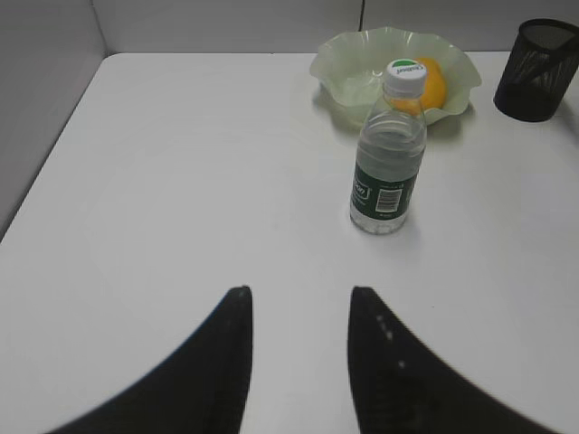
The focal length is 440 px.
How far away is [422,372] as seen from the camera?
0.255 ft

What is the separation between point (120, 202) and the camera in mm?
477

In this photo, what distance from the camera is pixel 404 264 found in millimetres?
421

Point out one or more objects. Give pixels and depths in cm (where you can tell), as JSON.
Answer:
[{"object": "water bottle", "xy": [389, 155]}, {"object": "pale green wavy plate", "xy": [352, 68], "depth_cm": 63.9}]

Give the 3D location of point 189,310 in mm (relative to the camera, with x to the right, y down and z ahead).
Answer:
(-86, 95, 386)

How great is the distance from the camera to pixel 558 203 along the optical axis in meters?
0.477

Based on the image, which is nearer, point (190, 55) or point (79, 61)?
point (79, 61)

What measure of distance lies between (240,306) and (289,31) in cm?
64.6

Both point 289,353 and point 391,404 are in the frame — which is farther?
point 289,353

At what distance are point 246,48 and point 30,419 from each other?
562mm

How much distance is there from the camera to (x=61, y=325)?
0.376m

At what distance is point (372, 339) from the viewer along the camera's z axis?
9.1cm

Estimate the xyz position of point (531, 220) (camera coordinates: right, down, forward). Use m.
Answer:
(0.248, 0.019, 0.460)

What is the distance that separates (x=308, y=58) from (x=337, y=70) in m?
0.090

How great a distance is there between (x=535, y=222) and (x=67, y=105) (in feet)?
1.862

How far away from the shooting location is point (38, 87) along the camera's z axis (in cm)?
50.9

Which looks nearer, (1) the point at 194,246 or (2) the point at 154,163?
(1) the point at 194,246

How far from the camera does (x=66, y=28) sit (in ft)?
1.883
